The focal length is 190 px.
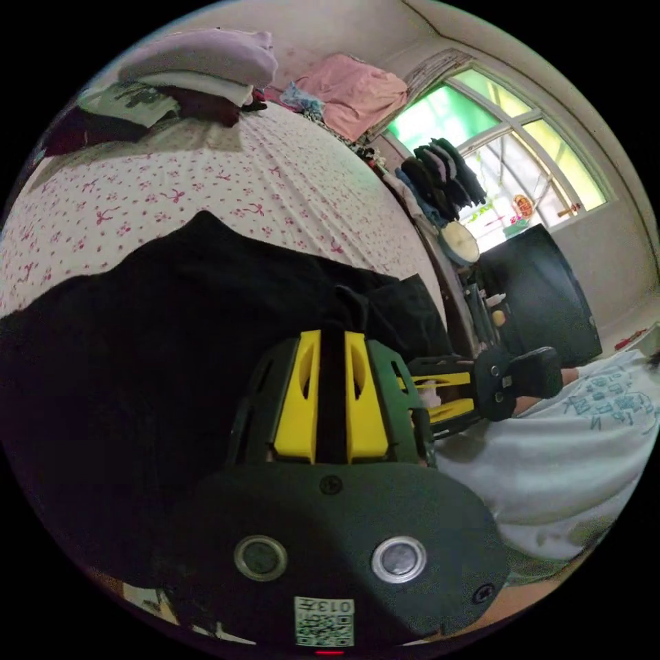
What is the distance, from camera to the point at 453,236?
1012 mm

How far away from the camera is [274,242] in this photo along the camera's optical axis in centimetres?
24.7

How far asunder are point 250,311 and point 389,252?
0.44m

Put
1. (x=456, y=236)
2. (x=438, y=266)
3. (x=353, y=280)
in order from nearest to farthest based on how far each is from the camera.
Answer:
(x=353, y=280) → (x=438, y=266) → (x=456, y=236)

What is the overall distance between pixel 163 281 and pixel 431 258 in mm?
970

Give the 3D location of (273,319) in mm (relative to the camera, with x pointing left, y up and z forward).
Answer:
(57, 16, 182)

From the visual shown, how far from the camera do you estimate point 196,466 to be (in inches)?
3.98

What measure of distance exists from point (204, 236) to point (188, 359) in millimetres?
114

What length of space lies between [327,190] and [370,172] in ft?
2.04

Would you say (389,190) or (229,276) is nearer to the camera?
(229,276)

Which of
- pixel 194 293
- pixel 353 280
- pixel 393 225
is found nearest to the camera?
pixel 194 293

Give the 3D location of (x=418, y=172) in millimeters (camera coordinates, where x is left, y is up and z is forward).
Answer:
(-428, 815, 714)

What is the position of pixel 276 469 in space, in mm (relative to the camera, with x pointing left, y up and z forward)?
(17, -40, 49)

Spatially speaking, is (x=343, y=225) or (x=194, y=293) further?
(x=343, y=225)

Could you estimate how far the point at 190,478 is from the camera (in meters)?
0.09

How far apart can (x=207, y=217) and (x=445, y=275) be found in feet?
3.10

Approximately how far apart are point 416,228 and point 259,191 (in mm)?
834

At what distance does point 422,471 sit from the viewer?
0.05 m

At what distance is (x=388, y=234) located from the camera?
539mm

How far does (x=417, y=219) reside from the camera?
2.654 feet

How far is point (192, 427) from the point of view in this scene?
110mm

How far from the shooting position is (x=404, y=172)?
30.51 inches

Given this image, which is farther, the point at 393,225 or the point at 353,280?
the point at 393,225
